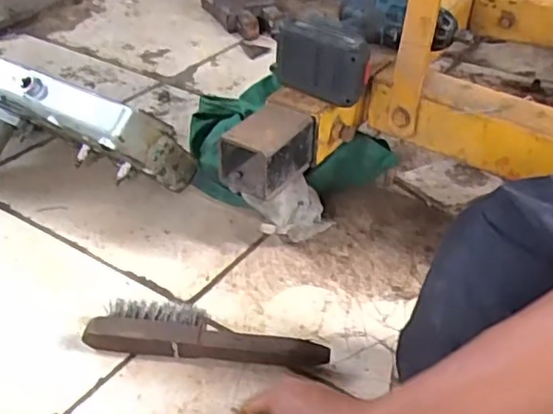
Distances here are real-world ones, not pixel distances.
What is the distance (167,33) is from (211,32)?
92 mm

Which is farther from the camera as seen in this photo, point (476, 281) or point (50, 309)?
point (50, 309)

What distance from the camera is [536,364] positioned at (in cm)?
35.3

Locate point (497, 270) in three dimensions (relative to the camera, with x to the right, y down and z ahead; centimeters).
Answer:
(15.6, 4.5, 44.6)

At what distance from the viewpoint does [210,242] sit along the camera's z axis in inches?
30.83

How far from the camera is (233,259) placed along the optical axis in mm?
757

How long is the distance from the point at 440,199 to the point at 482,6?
39.3 cm

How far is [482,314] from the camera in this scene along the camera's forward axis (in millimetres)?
451

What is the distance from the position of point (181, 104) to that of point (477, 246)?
2.326ft

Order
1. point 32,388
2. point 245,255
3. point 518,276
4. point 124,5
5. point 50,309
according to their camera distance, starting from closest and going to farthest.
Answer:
point 518,276, point 32,388, point 50,309, point 245,255, point 124,5

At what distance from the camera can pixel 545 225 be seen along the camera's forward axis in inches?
16.70

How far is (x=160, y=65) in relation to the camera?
119.7cm

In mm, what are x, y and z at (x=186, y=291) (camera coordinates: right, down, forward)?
(-101, 95, 716)

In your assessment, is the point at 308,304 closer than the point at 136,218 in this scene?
Yes

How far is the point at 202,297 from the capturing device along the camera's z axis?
2.310 ft

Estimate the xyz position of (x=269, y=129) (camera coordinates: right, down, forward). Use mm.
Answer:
(-8, -82, 673)

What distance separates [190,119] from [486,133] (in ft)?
1.624

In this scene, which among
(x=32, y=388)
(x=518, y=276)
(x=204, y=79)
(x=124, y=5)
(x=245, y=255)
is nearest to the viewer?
(x=518, y=276)

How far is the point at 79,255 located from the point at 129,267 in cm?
6.6

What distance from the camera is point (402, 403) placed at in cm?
39.9

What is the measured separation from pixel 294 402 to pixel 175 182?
44.6cm

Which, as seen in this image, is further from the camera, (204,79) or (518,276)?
(204,79)

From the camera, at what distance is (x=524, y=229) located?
433mm
